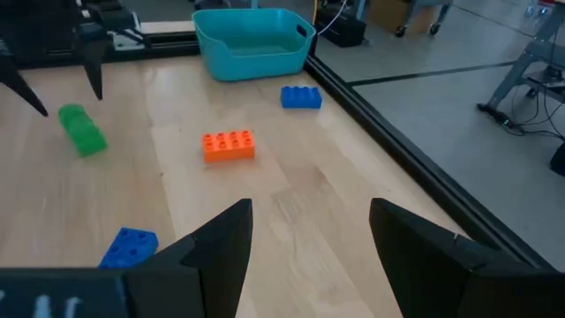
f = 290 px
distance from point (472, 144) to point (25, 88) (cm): 224.7
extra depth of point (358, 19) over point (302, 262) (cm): 255.5
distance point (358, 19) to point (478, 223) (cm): 296.0
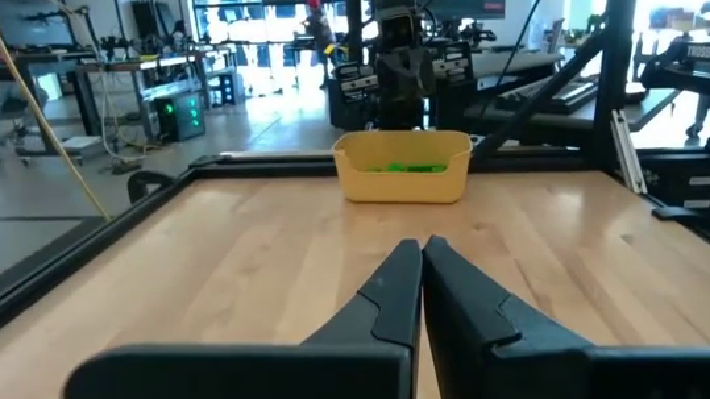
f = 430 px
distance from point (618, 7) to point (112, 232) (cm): 79.5
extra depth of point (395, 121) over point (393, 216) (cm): 13.4
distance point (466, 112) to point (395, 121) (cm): 30.0
